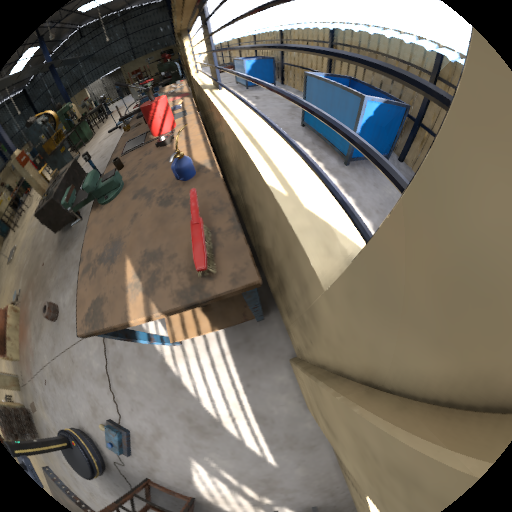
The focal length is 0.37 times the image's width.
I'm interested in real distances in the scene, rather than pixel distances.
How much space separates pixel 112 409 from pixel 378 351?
6.446ft

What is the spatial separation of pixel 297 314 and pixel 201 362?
33.83 inches

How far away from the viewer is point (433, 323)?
0.107 m

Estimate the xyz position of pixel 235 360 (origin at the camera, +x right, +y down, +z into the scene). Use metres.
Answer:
(-0.136, 0.695, 1.130)

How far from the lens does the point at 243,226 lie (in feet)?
5.242

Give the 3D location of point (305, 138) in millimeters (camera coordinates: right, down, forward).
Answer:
(681, -1616, 2215)

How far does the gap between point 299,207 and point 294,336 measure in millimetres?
745

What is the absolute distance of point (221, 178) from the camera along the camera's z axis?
669mm

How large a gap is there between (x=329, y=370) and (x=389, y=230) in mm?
495

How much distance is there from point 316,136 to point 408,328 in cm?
283.4

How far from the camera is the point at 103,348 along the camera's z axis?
1.164 m

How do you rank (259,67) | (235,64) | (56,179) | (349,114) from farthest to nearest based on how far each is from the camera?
(235,64) > (259,67) > (56,179) > (349,114)

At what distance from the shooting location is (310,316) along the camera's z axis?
51.5cm

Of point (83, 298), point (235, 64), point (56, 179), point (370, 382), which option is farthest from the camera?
point (235, 64)

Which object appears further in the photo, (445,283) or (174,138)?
(174,138)

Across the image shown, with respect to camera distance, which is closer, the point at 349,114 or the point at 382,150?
the point at 349,114

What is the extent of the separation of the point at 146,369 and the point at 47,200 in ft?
8.498

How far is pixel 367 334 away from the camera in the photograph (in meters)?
0.228

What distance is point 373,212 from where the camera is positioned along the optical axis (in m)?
1.585

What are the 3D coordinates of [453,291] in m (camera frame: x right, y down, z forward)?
(0.145, 0.026, 0.084)

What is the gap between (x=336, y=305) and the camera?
31.7 cm

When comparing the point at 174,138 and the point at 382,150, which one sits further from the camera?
the point at 382,150

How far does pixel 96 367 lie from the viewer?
3.535 feet
